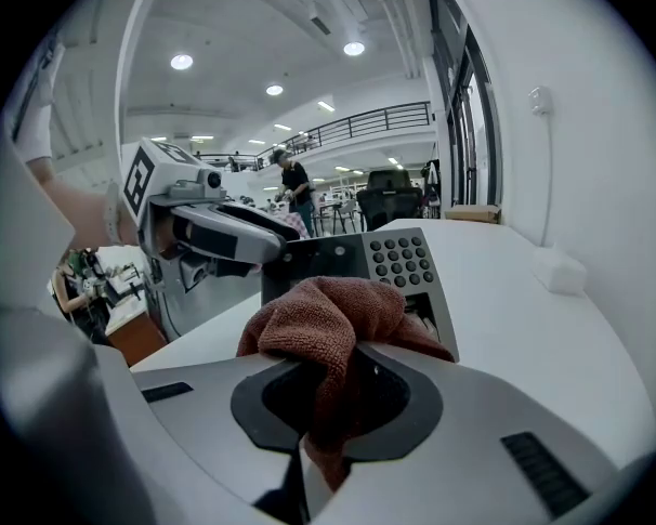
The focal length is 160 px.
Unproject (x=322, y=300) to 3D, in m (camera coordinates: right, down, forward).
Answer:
(-0.004, 0.023, 0.097)

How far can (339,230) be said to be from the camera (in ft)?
13.541

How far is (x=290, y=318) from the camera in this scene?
0.090 m

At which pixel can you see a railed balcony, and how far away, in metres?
[355,123], 4.259 metres

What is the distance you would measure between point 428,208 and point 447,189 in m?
0.683

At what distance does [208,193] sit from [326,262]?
14.9 centimetres

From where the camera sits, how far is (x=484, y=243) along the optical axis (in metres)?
0.377

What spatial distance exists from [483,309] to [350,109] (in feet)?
20.944

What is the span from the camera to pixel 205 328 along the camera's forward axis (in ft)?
0.691

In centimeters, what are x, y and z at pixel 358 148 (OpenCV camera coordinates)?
(93.0, -361.5, 449.0)

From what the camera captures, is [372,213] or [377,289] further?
[372,213]

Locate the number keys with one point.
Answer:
(404, 260)

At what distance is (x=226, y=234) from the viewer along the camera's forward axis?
0.113m

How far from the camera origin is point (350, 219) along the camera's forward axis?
405.5 centimetres

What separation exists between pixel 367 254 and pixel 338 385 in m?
0.105

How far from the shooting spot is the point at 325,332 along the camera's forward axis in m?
0.086

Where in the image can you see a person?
[296, 189]

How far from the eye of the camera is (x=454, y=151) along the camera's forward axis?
2683 mm

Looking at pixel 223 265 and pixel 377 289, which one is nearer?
pixel 377 289

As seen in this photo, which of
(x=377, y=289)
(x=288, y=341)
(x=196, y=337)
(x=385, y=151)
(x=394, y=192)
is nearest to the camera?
(x=288, y=341)

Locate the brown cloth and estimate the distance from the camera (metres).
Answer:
[328, 319], 0.090 metres
